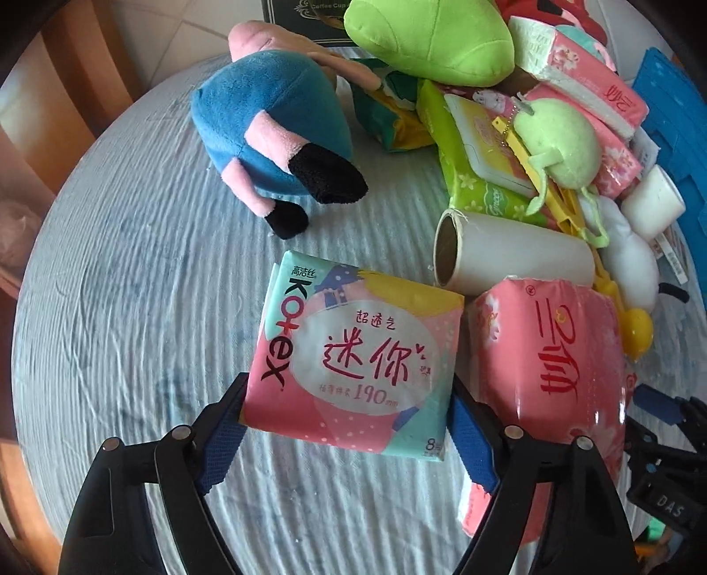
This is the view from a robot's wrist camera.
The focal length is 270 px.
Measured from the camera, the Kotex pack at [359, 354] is 3.7 inches away.
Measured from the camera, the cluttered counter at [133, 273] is 6.3 inches away.
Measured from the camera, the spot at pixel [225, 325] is 5.8 inches away.
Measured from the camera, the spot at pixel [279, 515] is 4.3 inches away.
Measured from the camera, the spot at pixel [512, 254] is 4.6 inches away.
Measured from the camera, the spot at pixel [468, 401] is 3.5 inches away.
